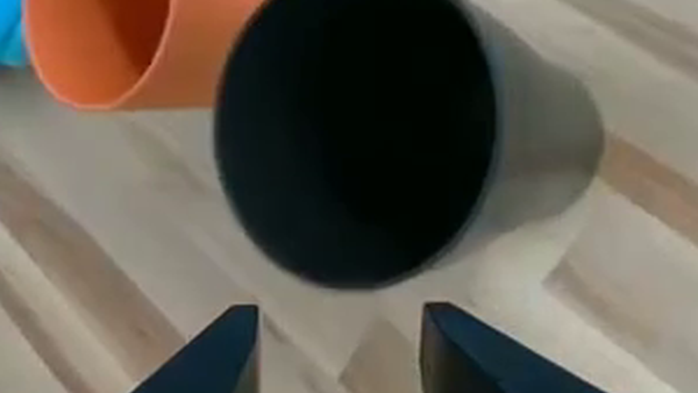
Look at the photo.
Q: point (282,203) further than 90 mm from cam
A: yes
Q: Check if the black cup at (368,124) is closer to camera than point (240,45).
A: no
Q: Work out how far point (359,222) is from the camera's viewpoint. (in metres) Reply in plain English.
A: Point (359,222) has a depth from the camera of 0.22 m.
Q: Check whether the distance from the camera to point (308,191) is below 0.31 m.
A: yes
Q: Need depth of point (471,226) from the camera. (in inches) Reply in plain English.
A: Point (471,226) lies at roughly 6 in from the camera.
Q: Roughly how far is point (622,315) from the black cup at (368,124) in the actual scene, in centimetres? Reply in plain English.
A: The estimated distance from the black cup at (368,124) to point (622,315) is 11 cm.
